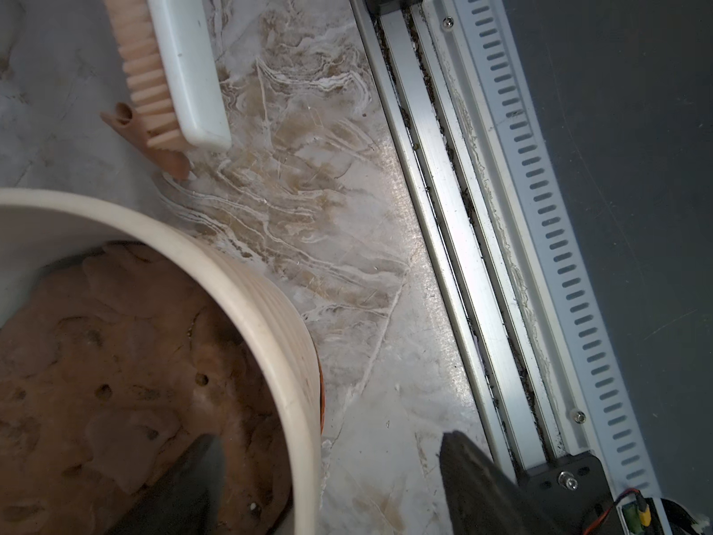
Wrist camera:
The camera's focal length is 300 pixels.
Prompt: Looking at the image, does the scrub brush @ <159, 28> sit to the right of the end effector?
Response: no

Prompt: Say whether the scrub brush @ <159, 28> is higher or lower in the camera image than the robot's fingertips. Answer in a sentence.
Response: The scrub brush @ <159, 28> is higher in the camera image.

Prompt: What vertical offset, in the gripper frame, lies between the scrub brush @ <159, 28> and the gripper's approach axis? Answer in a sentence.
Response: Measured in the wrist cam image, the scrub brush @ <159, 28>'s vertical distance from the end effector's aim line is 0.116 metres up.

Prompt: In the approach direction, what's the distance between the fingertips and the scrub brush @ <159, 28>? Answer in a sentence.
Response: The approach-axis offset between the TCP and the scrub brush @ <159, 28> is 0.083 metres.

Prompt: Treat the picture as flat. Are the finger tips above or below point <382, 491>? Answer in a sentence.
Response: In the picture, the finger tips are above point <382, 491>.

